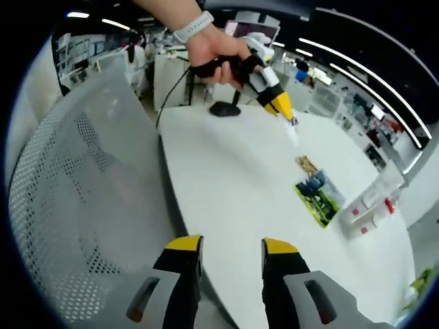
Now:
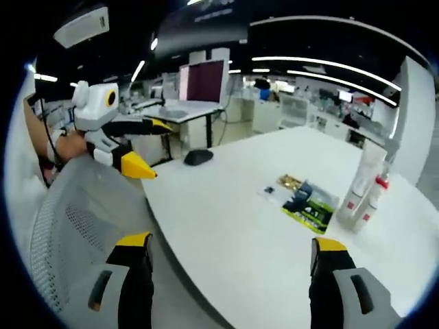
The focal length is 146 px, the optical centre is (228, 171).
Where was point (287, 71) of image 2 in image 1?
[329, 64]
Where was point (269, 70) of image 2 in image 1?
[312, 55]
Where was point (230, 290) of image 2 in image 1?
[225, 255]
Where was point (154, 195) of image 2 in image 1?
[170, 134]
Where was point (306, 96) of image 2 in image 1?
[342, 94]
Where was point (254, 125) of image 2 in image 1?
hidden
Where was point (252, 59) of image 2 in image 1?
[299, 39]
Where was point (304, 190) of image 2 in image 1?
[318, 178]
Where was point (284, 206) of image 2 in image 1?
[297, 186]
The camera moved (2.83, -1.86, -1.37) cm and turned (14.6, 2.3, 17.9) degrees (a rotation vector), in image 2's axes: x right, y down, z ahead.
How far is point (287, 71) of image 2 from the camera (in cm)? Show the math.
Same point in image 1: (329, 64)
Lens distortion: too large to triangulate
Depth by eye ≈ 426.3 cm
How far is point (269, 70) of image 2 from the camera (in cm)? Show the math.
Same point in image 1: (312, 55)
Lens distortion: too large to triangulate
Depth by eye ≈ 441.3 cm
